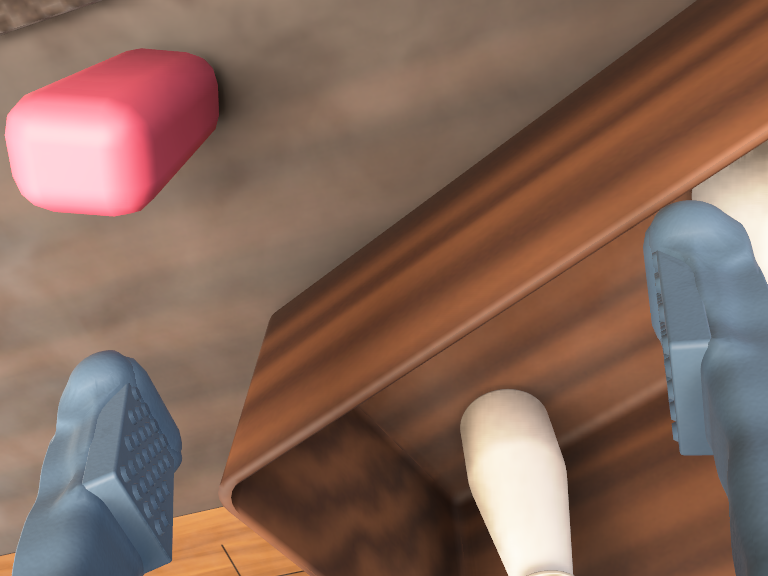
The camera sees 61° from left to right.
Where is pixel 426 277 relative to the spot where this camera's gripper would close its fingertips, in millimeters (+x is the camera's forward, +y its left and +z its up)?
(62, -11, 13)

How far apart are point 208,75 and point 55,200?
7.7 centimetres

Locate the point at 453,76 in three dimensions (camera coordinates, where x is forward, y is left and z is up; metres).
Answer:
(0.231, -0.025, 0.075)

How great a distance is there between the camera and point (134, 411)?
122 mm

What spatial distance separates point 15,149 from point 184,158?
4.8 centimetres

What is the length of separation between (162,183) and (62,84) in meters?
0.033

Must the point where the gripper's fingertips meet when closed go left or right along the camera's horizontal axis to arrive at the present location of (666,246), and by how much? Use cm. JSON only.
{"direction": "right", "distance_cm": 4.7}

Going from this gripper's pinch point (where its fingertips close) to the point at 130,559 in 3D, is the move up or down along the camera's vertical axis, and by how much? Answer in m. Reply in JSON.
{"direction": "down", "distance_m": 0.034}

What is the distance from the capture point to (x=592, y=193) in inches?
6.59

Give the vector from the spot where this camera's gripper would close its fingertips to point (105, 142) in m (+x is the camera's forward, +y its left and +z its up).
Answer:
(0.017, 0.067, 0.044)

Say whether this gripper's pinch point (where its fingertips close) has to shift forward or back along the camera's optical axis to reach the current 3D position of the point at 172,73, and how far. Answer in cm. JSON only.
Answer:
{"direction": "forward", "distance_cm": 5.6}

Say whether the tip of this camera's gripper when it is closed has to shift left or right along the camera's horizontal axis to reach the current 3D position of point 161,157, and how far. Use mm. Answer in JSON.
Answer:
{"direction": "left", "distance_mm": 59}

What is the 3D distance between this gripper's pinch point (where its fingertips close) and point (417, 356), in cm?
3.4

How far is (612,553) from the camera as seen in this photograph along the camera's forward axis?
24.8cm

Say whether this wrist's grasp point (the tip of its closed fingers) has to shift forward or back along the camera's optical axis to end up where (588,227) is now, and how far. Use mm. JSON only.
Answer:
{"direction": "forward", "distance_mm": 21}

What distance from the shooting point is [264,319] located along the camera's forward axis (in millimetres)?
278

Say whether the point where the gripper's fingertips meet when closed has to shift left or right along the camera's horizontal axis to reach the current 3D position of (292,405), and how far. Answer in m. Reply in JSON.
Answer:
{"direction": "left", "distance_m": 0.029}

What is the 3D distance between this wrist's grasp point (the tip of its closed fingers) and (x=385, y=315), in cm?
6.1

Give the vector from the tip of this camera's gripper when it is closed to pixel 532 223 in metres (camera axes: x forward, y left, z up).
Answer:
(0.042, -0.038, 0.028)

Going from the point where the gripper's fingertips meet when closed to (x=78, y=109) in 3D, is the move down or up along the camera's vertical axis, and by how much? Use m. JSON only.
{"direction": "up", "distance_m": 0.051}
